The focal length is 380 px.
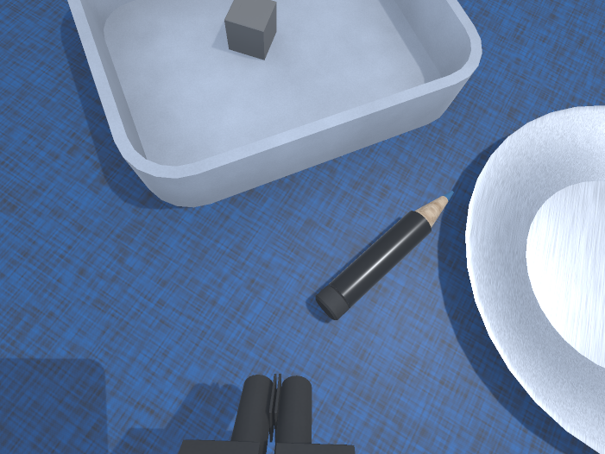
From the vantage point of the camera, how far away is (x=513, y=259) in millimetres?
202

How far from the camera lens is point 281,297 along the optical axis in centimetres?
19.6

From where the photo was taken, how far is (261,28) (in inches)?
8.40

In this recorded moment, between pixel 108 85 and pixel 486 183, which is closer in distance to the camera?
pixel 108 85

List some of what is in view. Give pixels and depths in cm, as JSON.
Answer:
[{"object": "marker", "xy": [379, 259], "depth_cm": 18.9}, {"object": "cube", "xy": [251, 25], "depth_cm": 21.3}, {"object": "tray", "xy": [245, 98], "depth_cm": 22.6}]

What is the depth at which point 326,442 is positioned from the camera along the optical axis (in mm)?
178

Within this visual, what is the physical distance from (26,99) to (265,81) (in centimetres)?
13.9

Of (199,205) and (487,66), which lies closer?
(199,205)

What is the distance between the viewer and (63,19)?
23.8 cm

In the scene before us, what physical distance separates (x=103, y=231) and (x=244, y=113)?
102 millimetres

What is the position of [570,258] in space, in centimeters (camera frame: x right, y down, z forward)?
(14.8, 1.7, 20.9)

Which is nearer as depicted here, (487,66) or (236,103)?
(236,103)

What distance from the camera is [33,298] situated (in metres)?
0.187

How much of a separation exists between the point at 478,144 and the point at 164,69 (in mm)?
196

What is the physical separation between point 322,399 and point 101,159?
0.572ft

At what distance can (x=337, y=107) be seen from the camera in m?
0.229

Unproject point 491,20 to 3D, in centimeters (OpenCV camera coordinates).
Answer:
(13.1, -14.3, 26.2)

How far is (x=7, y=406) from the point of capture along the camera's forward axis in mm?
173
